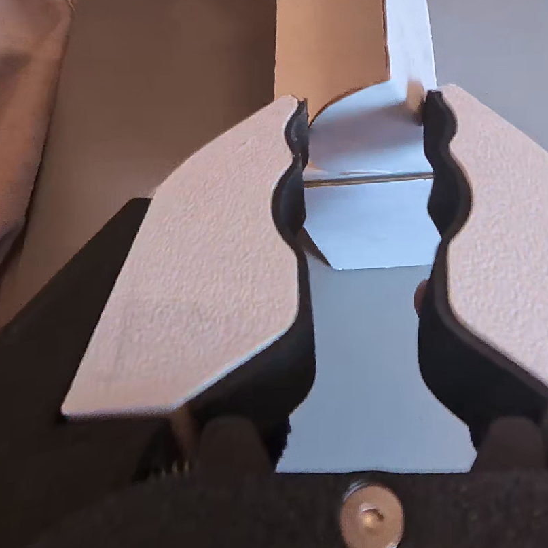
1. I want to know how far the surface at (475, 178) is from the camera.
About 0.092 metres
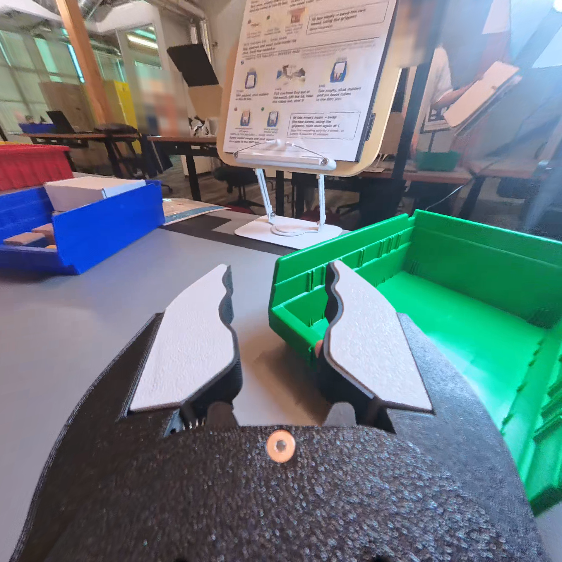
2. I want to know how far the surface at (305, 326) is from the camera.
About 0.221 metres
